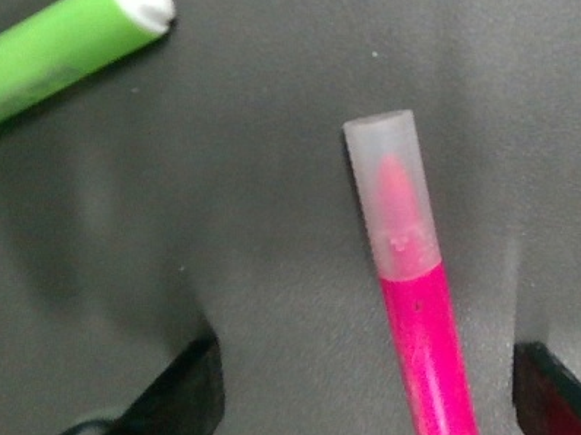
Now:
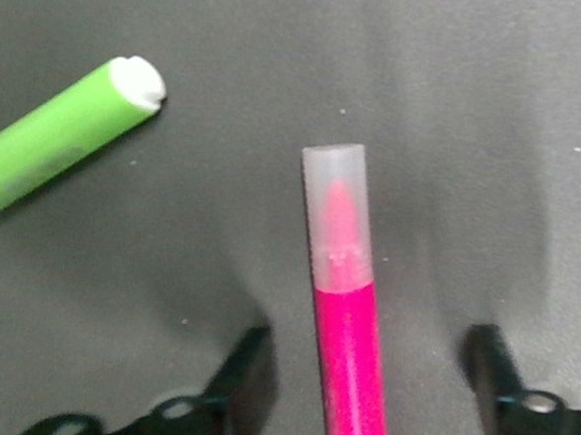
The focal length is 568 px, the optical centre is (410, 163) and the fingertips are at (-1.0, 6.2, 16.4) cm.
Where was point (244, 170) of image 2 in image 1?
[257, 110]
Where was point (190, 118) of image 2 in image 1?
[201, 46]
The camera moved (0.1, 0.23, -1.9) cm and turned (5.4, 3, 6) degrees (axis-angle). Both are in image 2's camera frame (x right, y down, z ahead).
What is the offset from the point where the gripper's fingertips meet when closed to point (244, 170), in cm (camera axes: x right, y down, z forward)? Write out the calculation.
Match in image 1: (257, 110)
Lens distortion: small
With the camera's turn undone = (257, 110) rotated by (-5.4, -3, -6) degrees = (223, 181)
Parallax in x = 223 - 244 = -21 px
Pixels from centre = 223 - 410 = -187 px
Depth = (focal length * move right - pixels from centre * move ahead) / parallax = (568 * 0.1 - (-187) * (-1.9)) / (-21) = (56.8 - 355.3) / (-21) = -298.5 / (-21) = 14.2 cm
Right of the camera = (x - centre x) * depth / focal length = (244 - 410) * 14.2 / 568 = -4.1 cm
Down from the camera = (y - centre y) * depth / focal length = (170 - 163) * 14.2 / 568 = 0.2 cm
From the fingertips = (right, down, depth) - fingertips = (-4.1, 0.2, 14.2) - (-1.0, 6.2, 16.4) = (-3.1, -6.0, -2.2) cm
If I closed now, would that point be between the fingertips? no
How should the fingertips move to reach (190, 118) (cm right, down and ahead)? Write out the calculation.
Match in image 1: (201, 46)
Lens distortion: small
With the camera's turn undone = (201, 46) rotated by (-5.4, -3, -6) degrees = (161, 123)
Parallax in x = 161 - 190 = -29 px
Pixels from centre = 161 - 410 = -249 px
Depth = (focal length * move right - pixels from centre * move ahead) / parallax = (568 * 0.1 - (-249) * (-1.9)) / (-29) = (56.8 - 473.1) / (-29) = -416.3 / (-29) = 14.4 cm
Right of the camera = (x - centre x) * depth / focal length = (190 - 410) * 14.4 / 568 = -5.6 cm
Down from the camera = (y - centre y) * depth / focal length = (118 - 163) * 14.4 / 568 = -1.1 cm
From the fingertips = (right, down, depth) - fingertips = (-5.6, -1.1, 14.4) - (-1.0, 6.2, 16.4) = (-4.6, -7.3, -2.0) cm
If I closed now, would that point be between the fingertips? no
